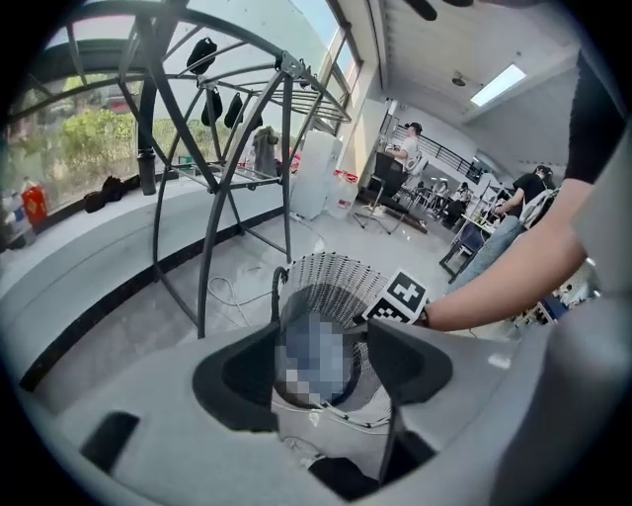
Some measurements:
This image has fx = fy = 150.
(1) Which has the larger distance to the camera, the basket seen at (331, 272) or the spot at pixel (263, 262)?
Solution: the spot at pixel (263, 262)
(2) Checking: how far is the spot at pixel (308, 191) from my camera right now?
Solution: about 136.8 cm
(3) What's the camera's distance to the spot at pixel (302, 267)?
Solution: about 42.8 cm
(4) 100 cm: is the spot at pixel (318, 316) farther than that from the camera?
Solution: no
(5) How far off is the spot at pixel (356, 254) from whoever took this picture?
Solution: about 129.1 cm
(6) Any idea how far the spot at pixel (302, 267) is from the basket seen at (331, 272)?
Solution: about 13.5 cm
